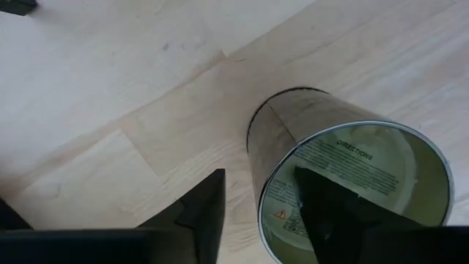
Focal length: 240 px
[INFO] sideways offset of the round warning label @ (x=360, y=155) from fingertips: right by 4.2 cm
